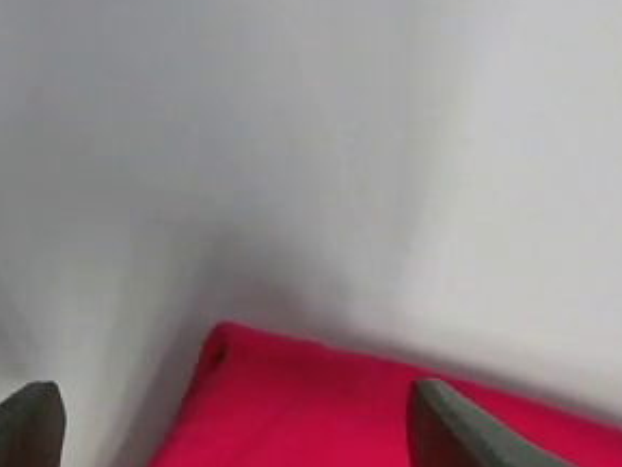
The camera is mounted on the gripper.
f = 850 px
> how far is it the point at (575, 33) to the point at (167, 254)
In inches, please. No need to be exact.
3 inches.
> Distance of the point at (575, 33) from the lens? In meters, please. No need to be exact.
0.15 meters.
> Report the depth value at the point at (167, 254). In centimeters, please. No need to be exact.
15 centimeters.
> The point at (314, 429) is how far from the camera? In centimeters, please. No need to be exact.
17 centimeters.
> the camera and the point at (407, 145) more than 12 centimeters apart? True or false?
True.
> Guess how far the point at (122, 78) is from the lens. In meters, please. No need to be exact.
0.13 meters.
